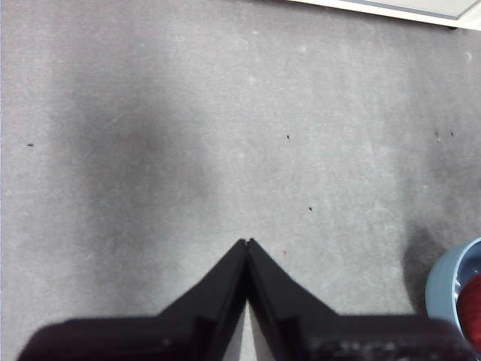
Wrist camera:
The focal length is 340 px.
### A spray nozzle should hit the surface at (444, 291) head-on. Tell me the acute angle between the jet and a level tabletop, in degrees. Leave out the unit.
19

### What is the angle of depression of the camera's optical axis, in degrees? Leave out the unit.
67

